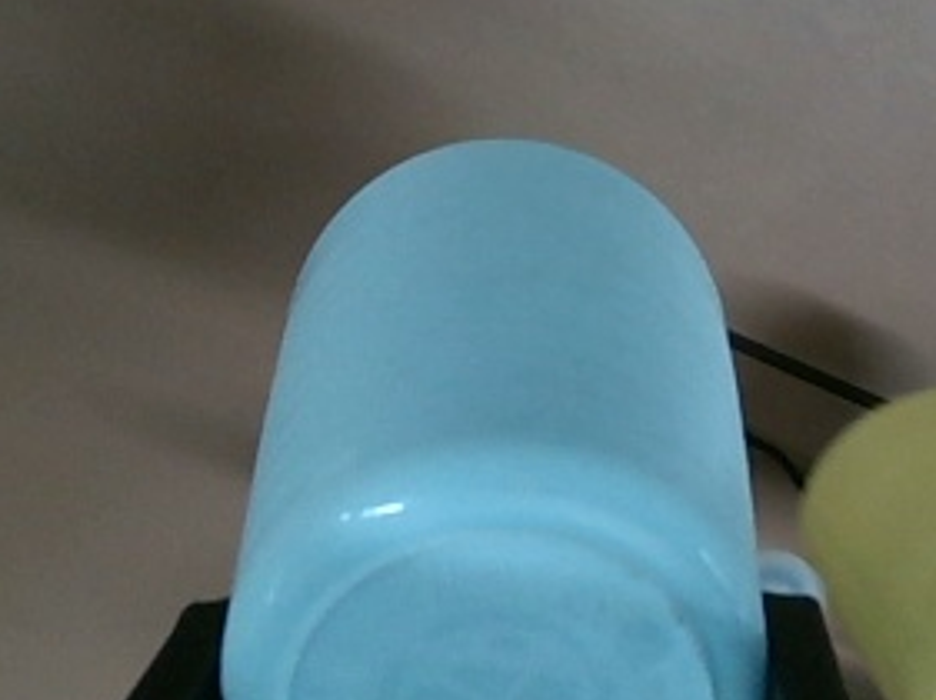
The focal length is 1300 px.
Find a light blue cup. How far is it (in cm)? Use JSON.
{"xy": [491, 655], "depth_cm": 12.9}
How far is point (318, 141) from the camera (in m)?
0.379
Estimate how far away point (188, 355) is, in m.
0.392
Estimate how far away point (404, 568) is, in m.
0.127
